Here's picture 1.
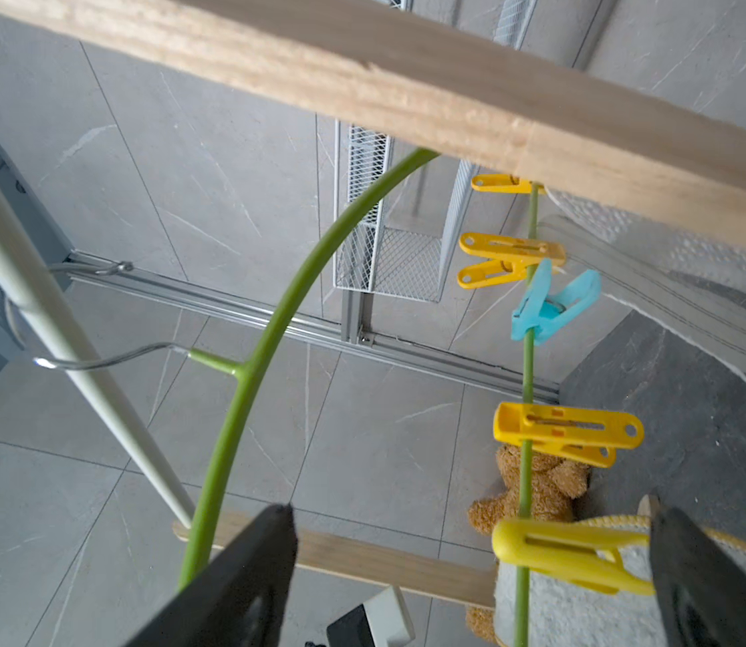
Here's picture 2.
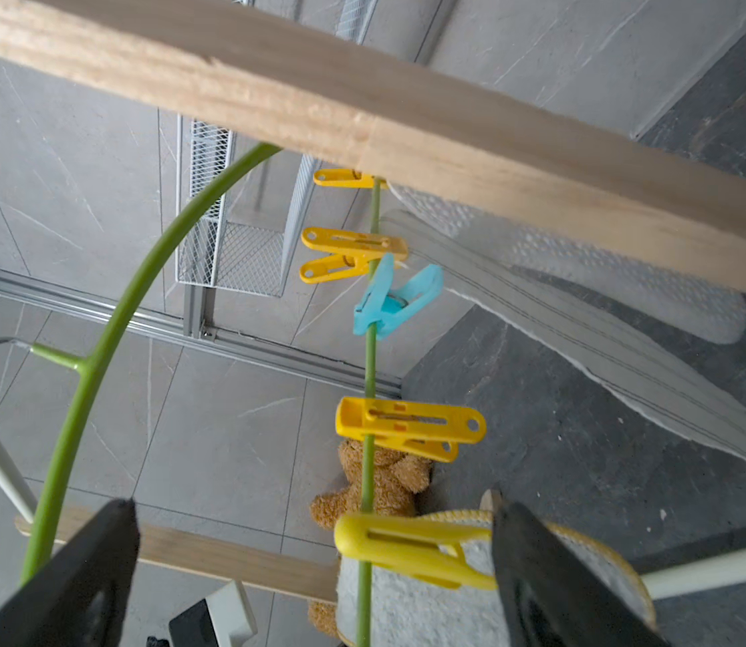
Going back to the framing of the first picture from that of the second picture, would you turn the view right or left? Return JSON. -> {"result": "left"}
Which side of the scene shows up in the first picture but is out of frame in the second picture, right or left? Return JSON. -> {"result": "left"}
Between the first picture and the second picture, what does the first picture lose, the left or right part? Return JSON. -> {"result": "right"}
